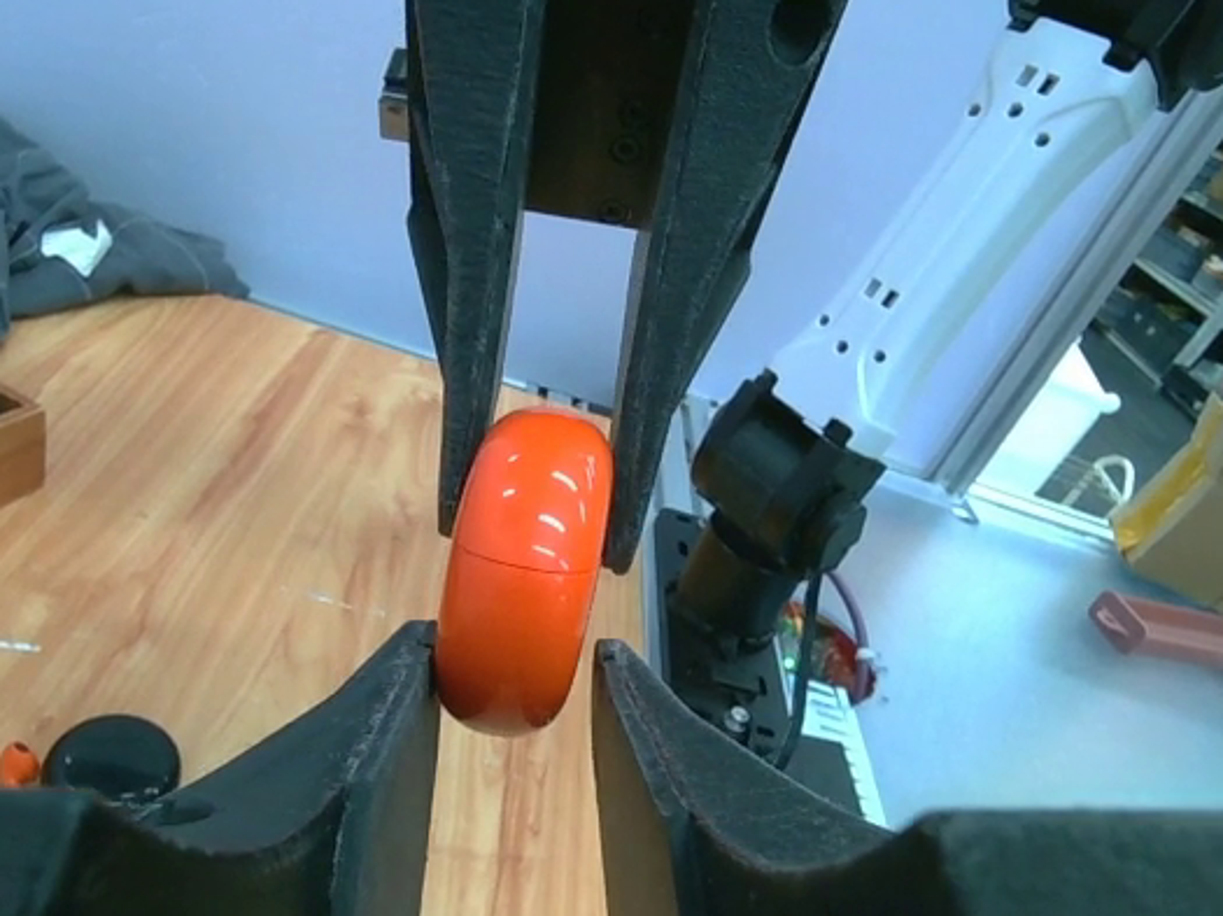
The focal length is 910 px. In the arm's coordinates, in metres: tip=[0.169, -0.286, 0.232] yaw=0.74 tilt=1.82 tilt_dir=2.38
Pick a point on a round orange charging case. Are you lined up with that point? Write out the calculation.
Round orange charging case: at (532, 516)
Going straight down, the gripper lands at: (513, 648)
Gap right in the picture: about -0.007 m, after correcting for the viewing angle (in raw pixels, the point is right of the landing spot)
Gap up in the picture: about -0.017 m, after correcting for the viewing angle (in raw pixels, the point is above the landing spot)
Picture right, in the arm's axes = (cos(yaw), sin(yaw)) = (cos(0.74), sin(0.74)) = (0.738, 0.674)
Picture up, in the arm's axes = (-sin(yaw), cos(yaw)) = (-0.674, 0.738)
Move = gap right * picture right + gap up * picture up = -0.007 * (0.738, 0.674) + (-0.017) * (-0.674, 0.738) = (0.006, -0.017) m
Target = tip + move = (0.169, -0.286) + (0.006, -0.017) = (0.175, -0.303) m
Length of the move = sqrt(0.006^2 + (-0.017)^2) = 0.018 m
Lined up (within 0.02 m)? 0.018 < 0.02, so yes
